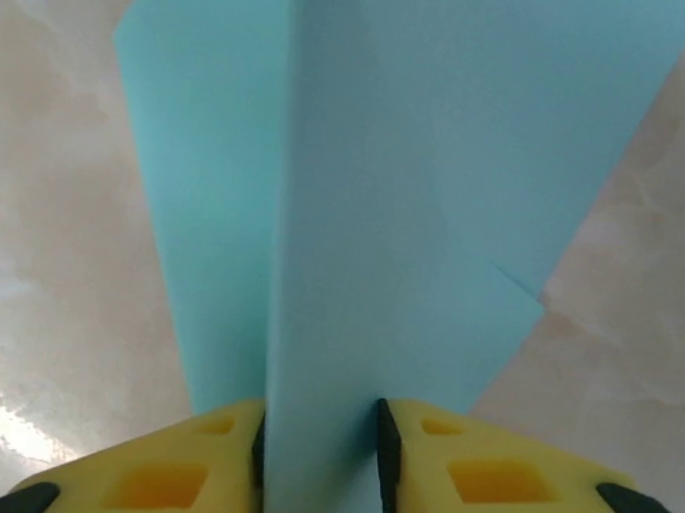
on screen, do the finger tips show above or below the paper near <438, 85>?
The finger tips appear below the paper near <438, 85> in the 2D image.
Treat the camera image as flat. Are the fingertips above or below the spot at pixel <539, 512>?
The fingertips appear above the spot at pixel <539, 512> in the camera image.
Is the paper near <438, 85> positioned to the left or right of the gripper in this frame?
My answer: right.
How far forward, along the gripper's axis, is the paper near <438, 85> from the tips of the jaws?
43 mm or so.
